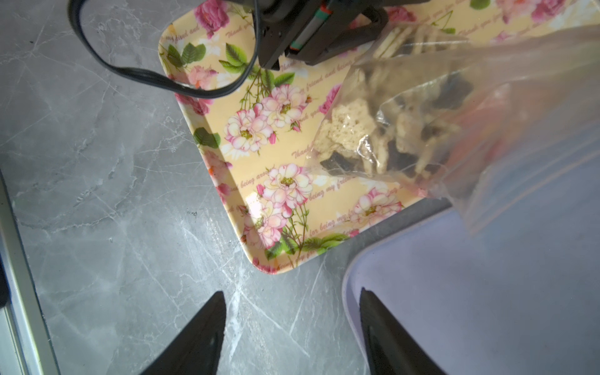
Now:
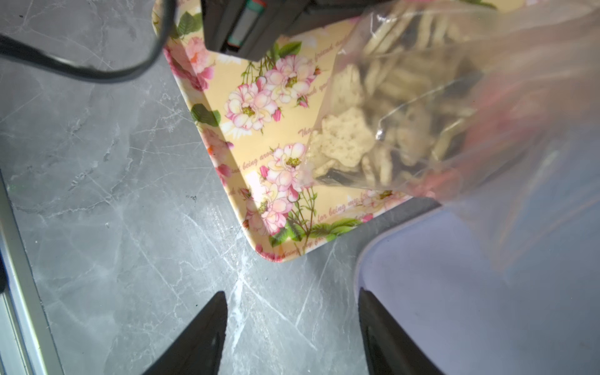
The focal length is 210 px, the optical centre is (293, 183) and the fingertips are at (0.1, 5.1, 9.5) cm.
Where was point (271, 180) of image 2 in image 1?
[267, 197]
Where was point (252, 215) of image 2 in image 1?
[249, 230]
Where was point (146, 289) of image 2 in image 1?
[147, 301]
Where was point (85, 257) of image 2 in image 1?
[88, 271]
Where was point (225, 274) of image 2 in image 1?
[224, 286]
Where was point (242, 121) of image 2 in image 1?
[240, 143]
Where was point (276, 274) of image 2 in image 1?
[271, 285]
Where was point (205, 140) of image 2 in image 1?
[206, 161]
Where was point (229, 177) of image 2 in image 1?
[228, 195]
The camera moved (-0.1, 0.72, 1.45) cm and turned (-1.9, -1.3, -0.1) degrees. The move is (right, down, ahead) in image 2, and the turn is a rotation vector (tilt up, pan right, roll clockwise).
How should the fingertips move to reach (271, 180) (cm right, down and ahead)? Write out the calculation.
Same point in image 1: (267, 197)
Lens distortion: small, but non-square pixels can throw off triangulation
Estimated depth ≈ 15.6 cm
Right of the camera = (x - centre x) · depth / focal length = (271 - 293) · 15.6 / 210 = -1.6 cm
Down from the camera = (y - centre y) · depth / focal length = (180 - 183) · 15.6 / 210 = -0.2 cm
From the fingertips = (right, down, depth) - fingertips = (-1.6, -0.2, 15.6) - (0.1, 5.1, 9.5) = (-1.7, -5.3, 6.1) cm
Is that point where the fingertips would close? no
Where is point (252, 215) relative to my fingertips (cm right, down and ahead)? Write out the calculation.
Same point in image 1: (249, 230)
Lens distortion: small
Without the rotation = (249, 230) rotated by (1.9, 1.3, 0.1) degrees = (254, 222)
Shift in y = 222 - 215 = 7 px, too small to triangulate
Estimated depth ≈ 15.1 cm
Right of the camera = (x - centre x) · depth / focal length = (252 - 293) · 15.1 / 210 = -2.9 cm
Down from the camera = (y - centre y) · depth / focal length = (215 - 183) · 15.1 / 210 = 2.3 cm
From the fingertips = (right, down, depth) - fingertips = (-2.9, 2.3, 15.1) - (0.1, 5.1, 9.5) = (-3.0, -2.8, 5.6) cm
Is that point where the fingertips would close? no
